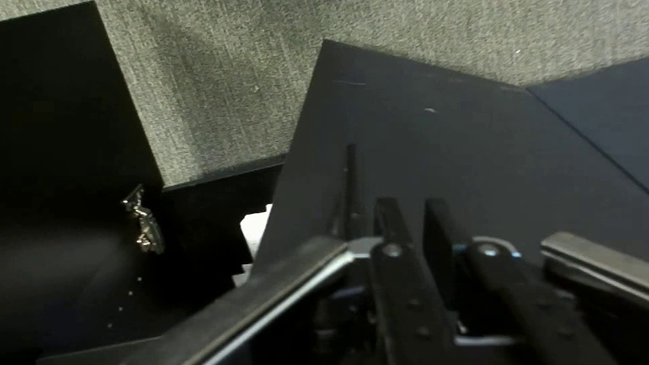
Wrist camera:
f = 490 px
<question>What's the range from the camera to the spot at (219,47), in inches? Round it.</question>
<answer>About 33 in.</answer>
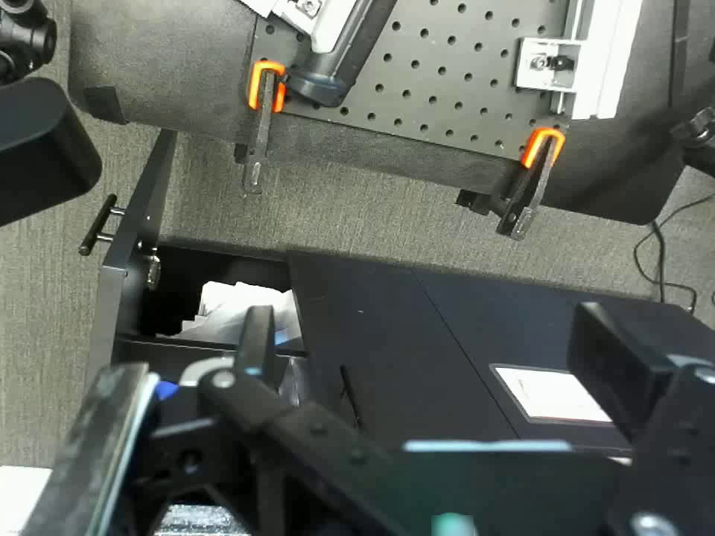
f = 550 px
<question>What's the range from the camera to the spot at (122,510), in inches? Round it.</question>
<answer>About 3 in.</answer>
